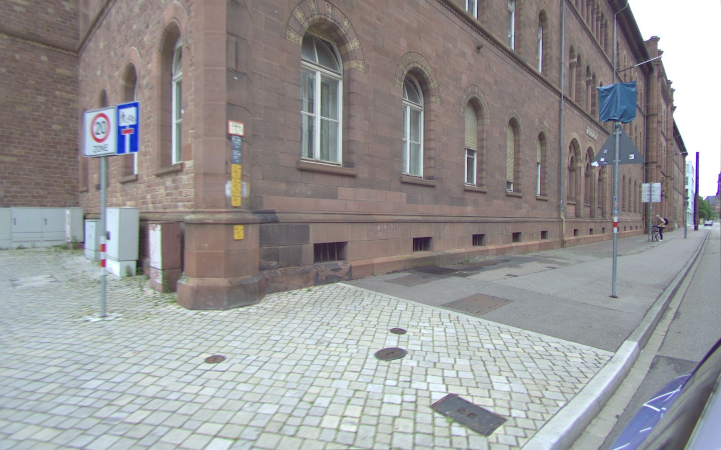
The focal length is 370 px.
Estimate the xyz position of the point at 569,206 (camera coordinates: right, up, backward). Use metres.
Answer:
(11.42, 0.74, -19.95)

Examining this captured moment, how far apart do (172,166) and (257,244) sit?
2759 mm

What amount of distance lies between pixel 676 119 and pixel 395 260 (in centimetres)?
6537

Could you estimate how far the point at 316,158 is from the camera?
7553mm

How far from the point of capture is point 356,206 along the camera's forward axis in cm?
792

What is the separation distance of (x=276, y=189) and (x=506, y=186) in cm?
971

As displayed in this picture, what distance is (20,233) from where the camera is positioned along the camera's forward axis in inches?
491

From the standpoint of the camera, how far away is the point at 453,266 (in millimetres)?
9853

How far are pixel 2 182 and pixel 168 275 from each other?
10895 mm

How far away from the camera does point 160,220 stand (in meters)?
6.52

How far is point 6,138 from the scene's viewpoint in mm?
12595

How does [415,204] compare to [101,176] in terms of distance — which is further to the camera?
[101,176]

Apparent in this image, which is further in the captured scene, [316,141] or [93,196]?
[93,196]

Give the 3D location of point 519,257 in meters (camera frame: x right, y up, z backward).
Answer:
(5.30, -1.16, -12.05)

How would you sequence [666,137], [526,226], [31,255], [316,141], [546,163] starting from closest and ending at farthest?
[316,141]
[31,255]
[526,226]
[546,163]
[666,137]

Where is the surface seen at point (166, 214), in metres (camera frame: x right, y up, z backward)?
(-3.78, 0.12, -7.45)

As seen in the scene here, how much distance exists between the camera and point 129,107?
4717mm

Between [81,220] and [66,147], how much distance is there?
329cm

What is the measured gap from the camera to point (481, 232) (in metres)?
11.9

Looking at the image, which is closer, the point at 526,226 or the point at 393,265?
the point at 393,265

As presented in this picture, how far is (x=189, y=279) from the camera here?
17.6ft

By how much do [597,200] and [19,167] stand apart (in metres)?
29.0

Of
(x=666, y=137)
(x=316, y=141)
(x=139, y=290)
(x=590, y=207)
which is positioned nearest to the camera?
(x=139, y=290)
